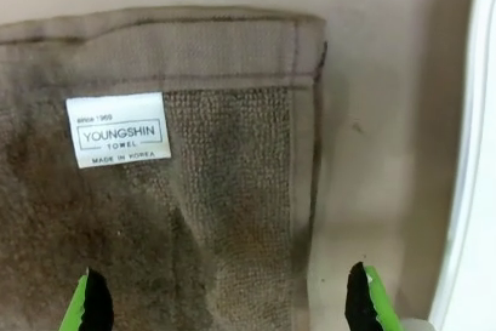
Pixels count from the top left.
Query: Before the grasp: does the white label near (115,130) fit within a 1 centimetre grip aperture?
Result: no
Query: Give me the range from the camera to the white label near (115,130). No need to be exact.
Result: roughly 5 inches
